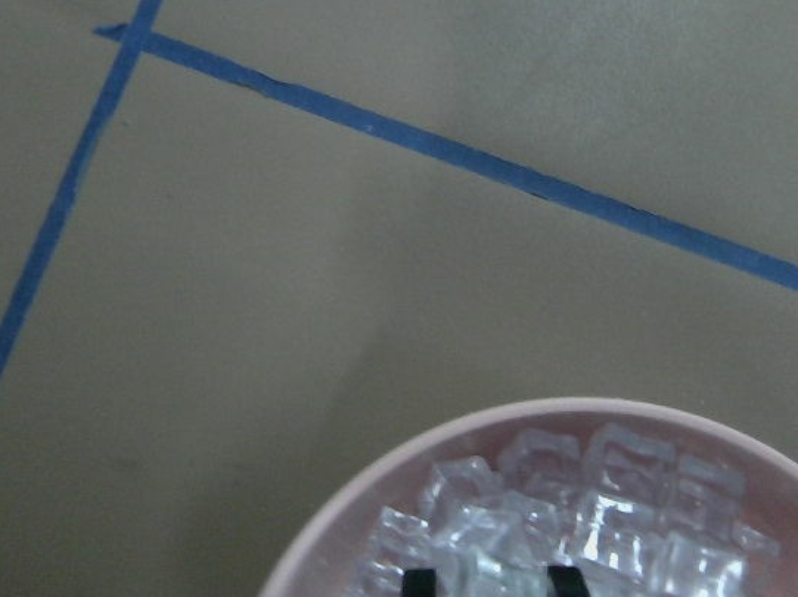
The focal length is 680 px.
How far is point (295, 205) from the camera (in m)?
0.298
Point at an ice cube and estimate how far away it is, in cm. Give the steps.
Position in the image: (627, 463)
Endpoints: (588, 450), (669, 477)
Apparent span = sqrt((669 - 588)**2 + (477 - 450)**2) = 85 px
Physical span ~ 2.7 cm
Depth = focal length * physical span / apparent span = 680 * 2.7 / 85 = 21.6 cm
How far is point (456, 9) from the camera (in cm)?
30.3
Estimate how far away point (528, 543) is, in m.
0.225
